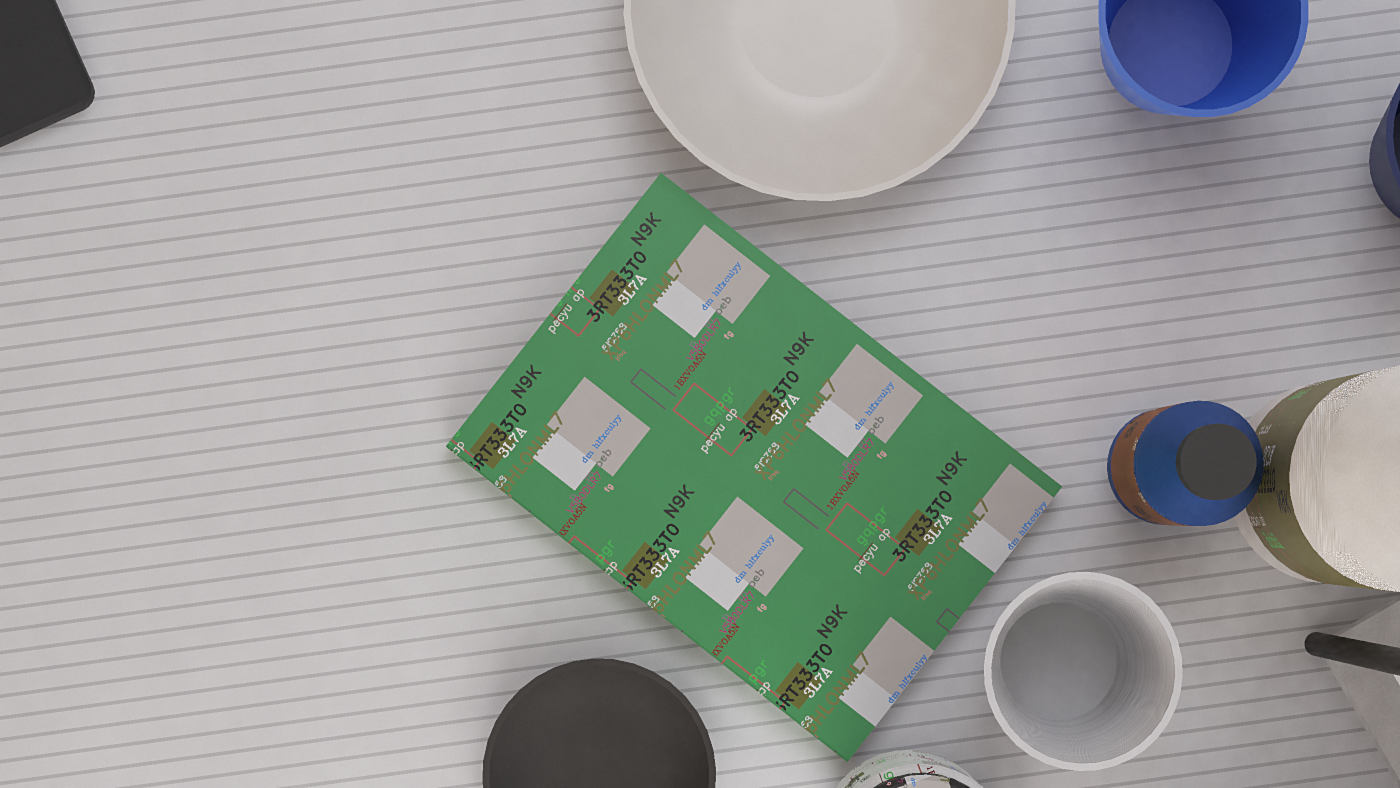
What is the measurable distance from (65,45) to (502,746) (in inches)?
14.14

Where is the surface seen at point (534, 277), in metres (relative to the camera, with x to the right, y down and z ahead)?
(-0.072, -0.051, 1.487)

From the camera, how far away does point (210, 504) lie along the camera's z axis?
148.4 centimetres

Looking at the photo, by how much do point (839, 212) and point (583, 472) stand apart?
6.31 inches

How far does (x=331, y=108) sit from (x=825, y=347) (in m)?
0.241

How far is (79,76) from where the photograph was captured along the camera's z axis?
4.849 feet

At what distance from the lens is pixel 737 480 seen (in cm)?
146.7

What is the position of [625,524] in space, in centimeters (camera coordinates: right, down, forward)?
(-3.2, 5.6, 146.7)

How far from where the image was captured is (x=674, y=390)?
1.469m

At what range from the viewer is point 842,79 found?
1.486 m

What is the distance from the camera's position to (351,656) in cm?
148.1

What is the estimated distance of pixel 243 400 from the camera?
1.485 m

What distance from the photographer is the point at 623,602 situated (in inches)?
58.36

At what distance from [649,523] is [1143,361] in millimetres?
228
